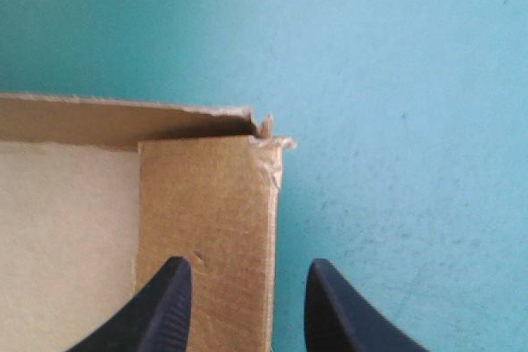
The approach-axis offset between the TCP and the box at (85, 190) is 15.2 cm.
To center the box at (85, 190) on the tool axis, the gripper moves 10.1 cm left and 3.5 cm down.
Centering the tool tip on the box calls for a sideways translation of 10.1 cm left.
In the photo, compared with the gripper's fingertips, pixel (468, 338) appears lower.
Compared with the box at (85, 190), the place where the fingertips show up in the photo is lower.
